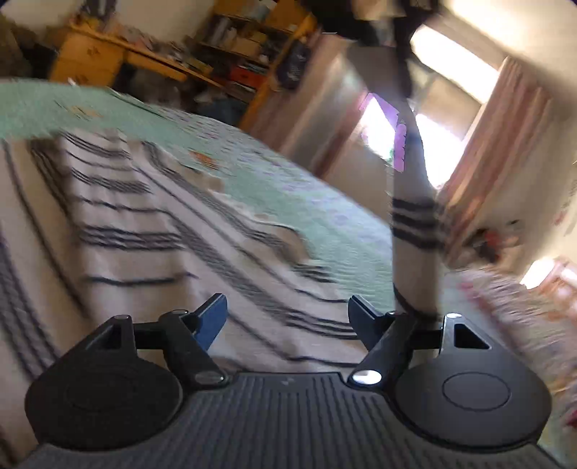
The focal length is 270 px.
The camera sees the desk at (90, 59) at a depth of eighty-eight centimetres.
The estimated depth of the point at (300, 156) from the camera is two hundred seventeen centimetres.
The point at (293, 127) sits two hundred six centimetres from the camera.
The point at (178, 86) and the desk at (90, 59) sit about one hundred centimetres from each other.
The camera is separated from the point at (295, 119) by two hundred five centimetres.
The point at (138, 83) has a depth from the camera of one hundred forty-nine centimetres.
